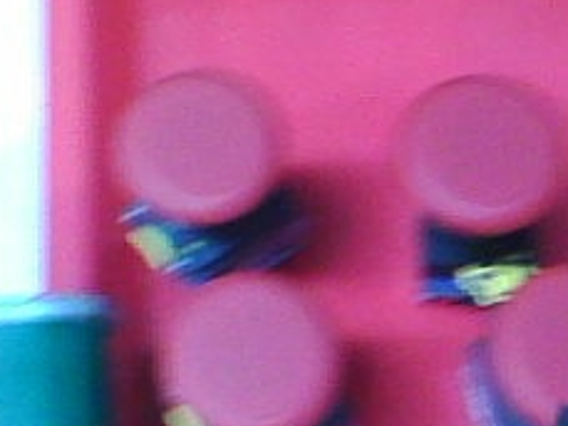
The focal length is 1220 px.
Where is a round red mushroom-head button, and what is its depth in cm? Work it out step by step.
Location: (249, 347)
Edges: (183, 307), (325, 415)
Size in the image = √((325 - 183)² + (415 - 307)²) = 178 px
Actual size ≈ 3.8 cm
Distance from the camera = focal length · actual size / size in the image = 1220 · 3.8 / 178 = 26.0 cm
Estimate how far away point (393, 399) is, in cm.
32.8
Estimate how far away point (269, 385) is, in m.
0.255
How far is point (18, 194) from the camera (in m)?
0.358
